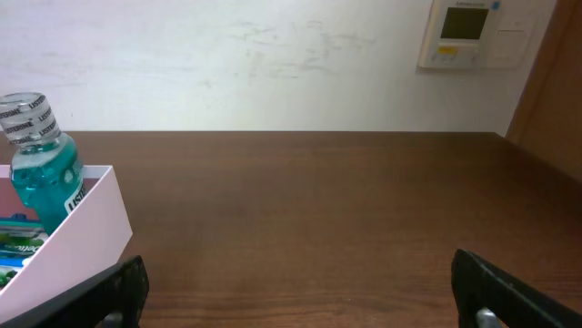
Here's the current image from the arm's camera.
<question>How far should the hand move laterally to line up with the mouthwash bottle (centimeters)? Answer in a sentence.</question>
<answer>Laterally, the mouthwash bottle lies away from the gripper tips by 18.7 cm left.</answer>
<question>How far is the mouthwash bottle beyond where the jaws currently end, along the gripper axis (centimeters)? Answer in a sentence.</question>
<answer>Looking down the gripper's axis, the fingertips are behind the mouthwash bottle by 12.8 cm.</answer>
